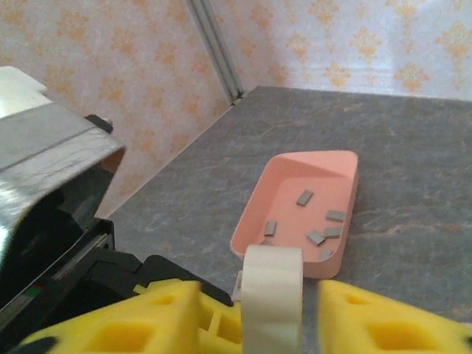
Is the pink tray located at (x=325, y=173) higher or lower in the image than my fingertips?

higher

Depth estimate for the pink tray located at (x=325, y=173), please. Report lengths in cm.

approximately 52.8 cm

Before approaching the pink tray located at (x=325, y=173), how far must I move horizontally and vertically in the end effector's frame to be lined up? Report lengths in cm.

right: 9.4 cm, then down: 17.4 cm

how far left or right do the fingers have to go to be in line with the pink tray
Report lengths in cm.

right: 9.4 cm

